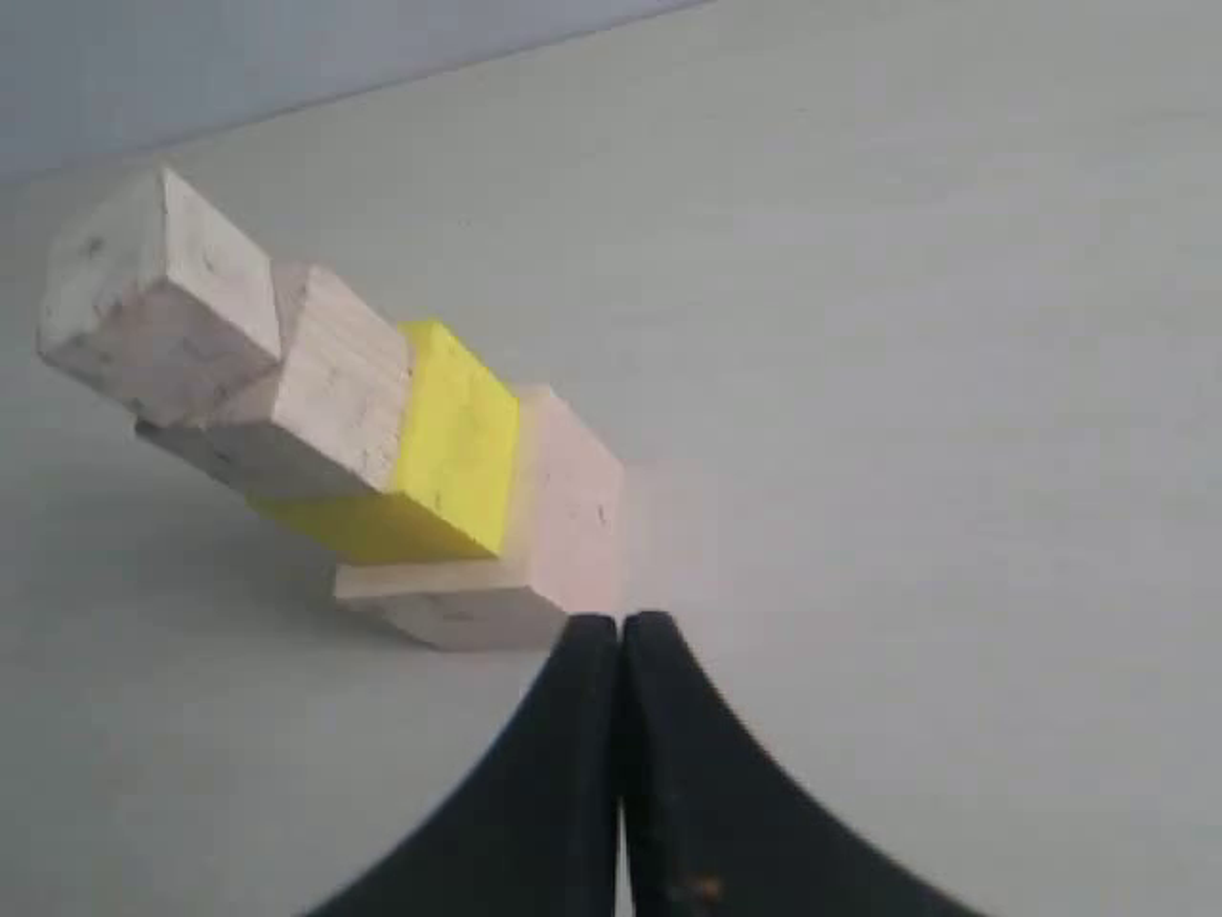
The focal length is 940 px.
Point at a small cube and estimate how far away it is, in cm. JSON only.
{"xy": [159, 306], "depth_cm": 21.9}
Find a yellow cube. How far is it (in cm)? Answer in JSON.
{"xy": [443, 511], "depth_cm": 29.3}
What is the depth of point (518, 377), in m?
0.462
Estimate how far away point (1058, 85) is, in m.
0.414
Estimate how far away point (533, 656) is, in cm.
39.2
